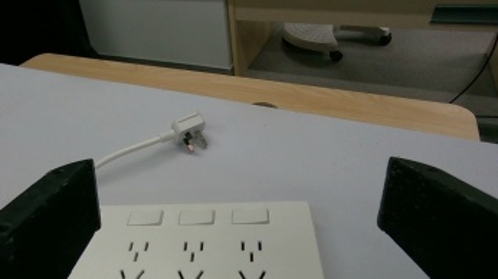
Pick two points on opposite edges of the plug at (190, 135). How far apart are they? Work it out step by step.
Real size ≈ 3.4 cm
Opposite edges: (185, 117), (194, 146)
Size in the image = √((194 − 185)² + (146 − 117)²) = 30 px
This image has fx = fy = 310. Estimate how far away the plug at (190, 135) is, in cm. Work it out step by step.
Depth = focal length × real size / size in the image = 310 × 3.4 / 30 = 35.1 cm
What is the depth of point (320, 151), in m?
0.336
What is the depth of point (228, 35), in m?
1.537
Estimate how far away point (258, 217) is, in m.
0.251
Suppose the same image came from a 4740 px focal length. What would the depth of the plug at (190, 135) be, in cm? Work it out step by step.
Depth = focal length × real size / size in the image = 4740 × 3.4 / 30 = 537.2 cm
